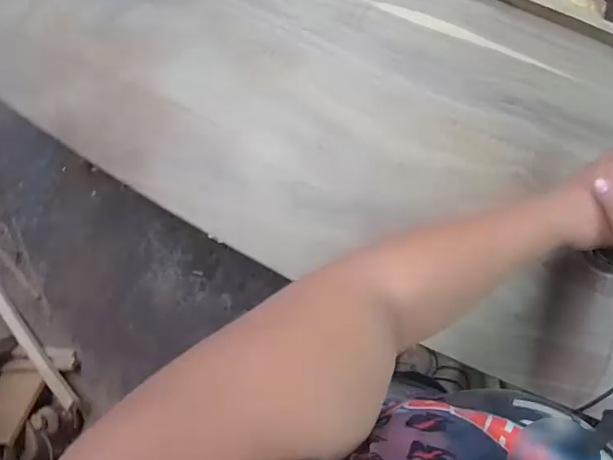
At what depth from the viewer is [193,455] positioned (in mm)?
185

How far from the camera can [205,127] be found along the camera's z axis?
0.73 meters

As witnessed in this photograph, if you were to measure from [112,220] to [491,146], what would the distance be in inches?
56.70

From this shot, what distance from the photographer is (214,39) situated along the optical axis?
0.76 m

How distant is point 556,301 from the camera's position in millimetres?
567

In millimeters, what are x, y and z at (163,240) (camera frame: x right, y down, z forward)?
(-491, 44, 1677)

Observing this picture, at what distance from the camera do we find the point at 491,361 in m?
0.56

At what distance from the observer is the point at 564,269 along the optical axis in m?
0.57

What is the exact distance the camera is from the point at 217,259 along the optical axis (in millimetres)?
1680

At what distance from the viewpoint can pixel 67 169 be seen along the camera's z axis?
1865 mm

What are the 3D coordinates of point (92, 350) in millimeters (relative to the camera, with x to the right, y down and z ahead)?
(-741, 422, 1583)

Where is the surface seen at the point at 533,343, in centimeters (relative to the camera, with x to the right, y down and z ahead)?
(27.3, 14.6, 56.1)

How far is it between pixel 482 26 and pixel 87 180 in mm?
1591

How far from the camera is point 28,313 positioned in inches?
66.33
